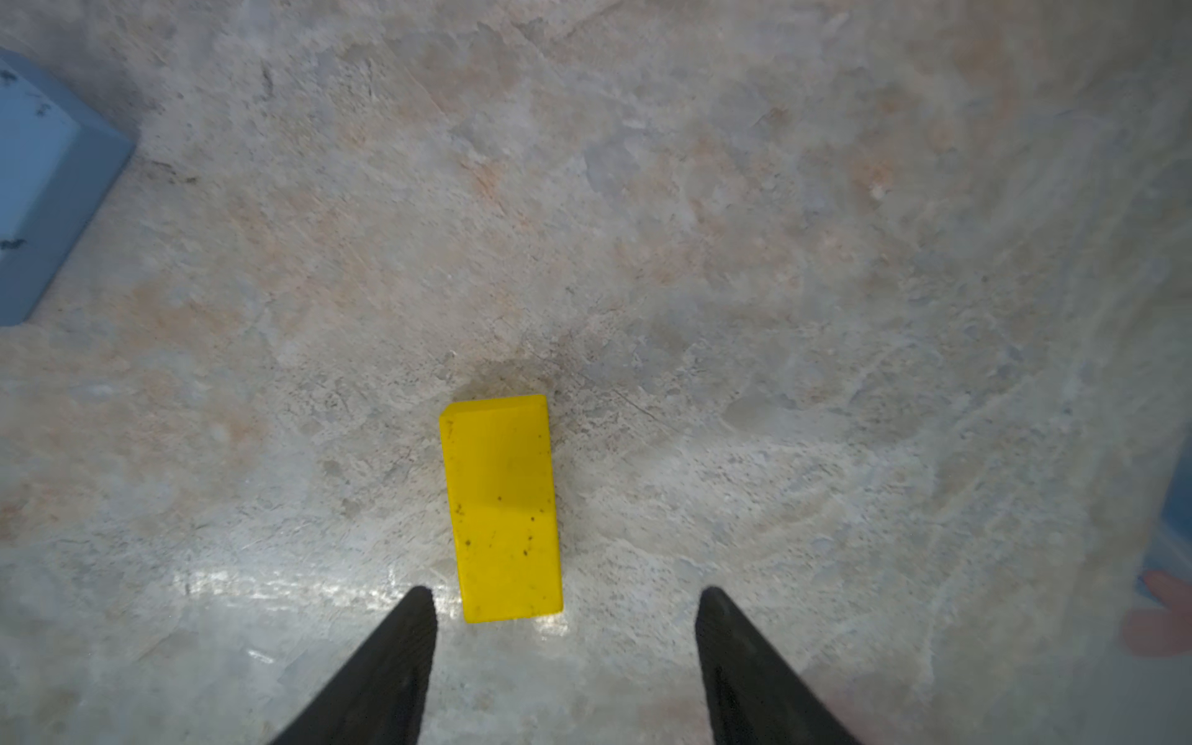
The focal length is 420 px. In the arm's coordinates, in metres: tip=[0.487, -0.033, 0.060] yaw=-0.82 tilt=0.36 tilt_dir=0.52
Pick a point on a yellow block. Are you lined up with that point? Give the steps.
Yellow block: pixel (504, 510)
Going straight down, the gripper lands at: (564, 541)
Gap right in the picture ≈ -0.017 m
Gap up in the picture ≈ 0.009 m
Picture right, in the arm's axes = (cos(yaw), sin(yaw)) = (cos(-0.82), sin(-0.82)) = (0.682, -0.731)
Picture up, in the arm's axes = (-sin(yaw), cos(yaw)) = (0.731, 0.682)
Move = gap right × picture right + gap up × picture up = -0.017 × (0.682, -0.731) + 0.009 × (0.731, 0.682) = (-0.005, 0.019) m
New position = tip + move = (0.487, -0.033) + (-0.005, 0.019) = (0.482, -0.014) m
Distance to move = √((-0.005)² + 0.019²) = 0.01965 m
Lined up (within 0.02 m)? 0.01965 < 0.02, so yes
